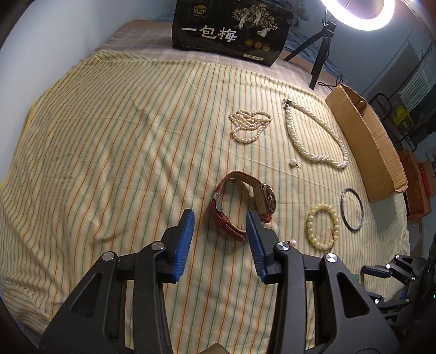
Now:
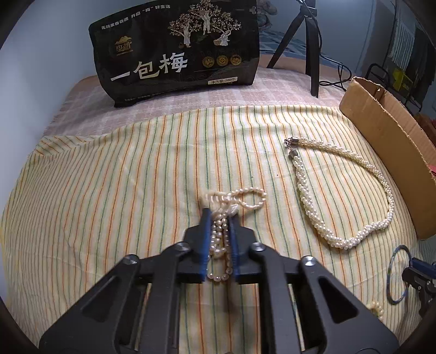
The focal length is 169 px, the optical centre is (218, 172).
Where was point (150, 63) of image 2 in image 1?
[212, 29]
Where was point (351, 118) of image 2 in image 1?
[331, 107]
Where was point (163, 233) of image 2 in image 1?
[213, 113]
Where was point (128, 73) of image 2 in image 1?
[195, 29]
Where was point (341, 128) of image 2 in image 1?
[321, 109]
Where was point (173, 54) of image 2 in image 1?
[229, 29]
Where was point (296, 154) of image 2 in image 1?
[288, 107]
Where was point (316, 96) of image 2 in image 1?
[312, 88]
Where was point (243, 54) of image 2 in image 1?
[272, 46]
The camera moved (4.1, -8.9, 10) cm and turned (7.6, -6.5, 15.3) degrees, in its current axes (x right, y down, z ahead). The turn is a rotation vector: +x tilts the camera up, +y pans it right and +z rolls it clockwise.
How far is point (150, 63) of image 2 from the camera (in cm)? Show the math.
Match in image 1: (212, 29)
Lens distortion: too large to triangulate
Estimated depth ≈ 17.9 cm
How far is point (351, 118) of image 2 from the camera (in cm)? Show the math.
Match in image 1: (331, 107)
Lens distortion: too large to triangulate
Estimated depth ≈ 18.6 cm
